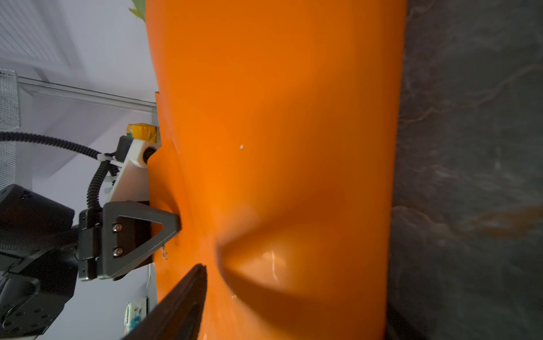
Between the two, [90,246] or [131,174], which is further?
[131,174]

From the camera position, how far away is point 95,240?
191 millimetres

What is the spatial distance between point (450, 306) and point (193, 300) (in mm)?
95

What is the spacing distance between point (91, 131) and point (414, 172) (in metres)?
0.88

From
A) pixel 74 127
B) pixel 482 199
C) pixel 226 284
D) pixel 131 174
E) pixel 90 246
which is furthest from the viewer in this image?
pixel 74 127

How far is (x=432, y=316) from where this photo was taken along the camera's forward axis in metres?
0.07

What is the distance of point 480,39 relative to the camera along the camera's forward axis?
6.1cm

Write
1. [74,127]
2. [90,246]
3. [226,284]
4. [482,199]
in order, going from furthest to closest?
[74,127] > [90,246] > [226,284] > [482,199]

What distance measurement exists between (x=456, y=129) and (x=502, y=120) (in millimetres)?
11

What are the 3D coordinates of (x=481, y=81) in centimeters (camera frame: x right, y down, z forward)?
(6.7, -2.7, 6.1)

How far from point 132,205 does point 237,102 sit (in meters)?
0.18

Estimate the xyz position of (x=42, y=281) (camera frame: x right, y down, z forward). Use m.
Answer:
(-0.253, 0.115, 0.221)

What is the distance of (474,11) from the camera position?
62mm

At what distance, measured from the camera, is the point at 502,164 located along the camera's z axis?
0.189 ft

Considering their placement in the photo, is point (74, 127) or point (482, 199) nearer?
point (482, 199)

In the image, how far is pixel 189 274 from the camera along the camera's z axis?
0.268ft

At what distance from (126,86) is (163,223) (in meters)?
0.59

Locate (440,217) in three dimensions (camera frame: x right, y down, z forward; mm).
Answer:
(61, 16, 70)

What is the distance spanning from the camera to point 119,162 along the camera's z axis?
22.9 centimetres

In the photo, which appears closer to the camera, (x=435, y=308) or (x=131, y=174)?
(x=435, y=308)

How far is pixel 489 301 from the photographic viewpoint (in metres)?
0.06

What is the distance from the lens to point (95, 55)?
396 millimetres

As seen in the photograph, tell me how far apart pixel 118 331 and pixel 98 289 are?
168 millimetres
